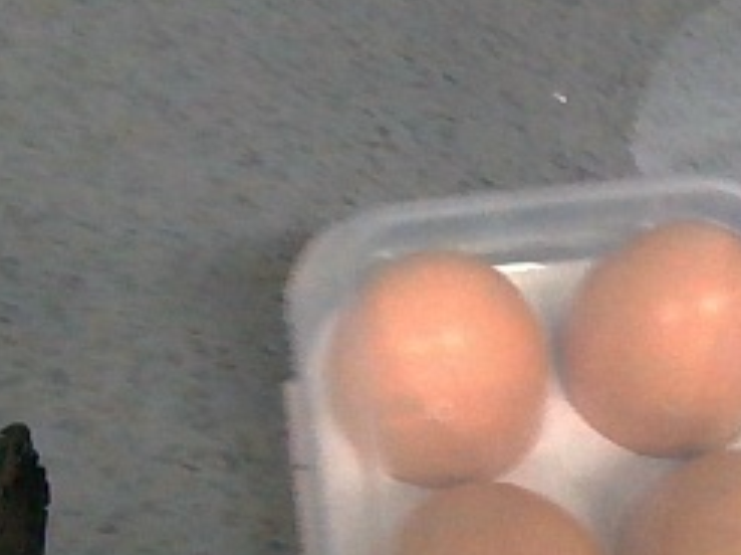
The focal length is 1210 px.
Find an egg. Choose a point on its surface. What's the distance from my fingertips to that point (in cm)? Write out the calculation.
Where the fingertips would meet: at (530, 474), depth ≈ 10.2 cm
Egg: at (673, 339), depth ≈ 21.7 cm
Ahead = object depth - fingertip depth = 21.7 - 10.2 = 11.5 cm
Right of the fingertips ≈ 3.6 cm
Down from the fingertips ≈ 0.0 cm
Distance = √(ahead² + right² + down²) = √(11.5² + 3.6² + 0.0²) = 12.1 cm
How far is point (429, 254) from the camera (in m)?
0.216
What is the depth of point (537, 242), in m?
0.223
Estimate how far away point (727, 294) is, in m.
0.218
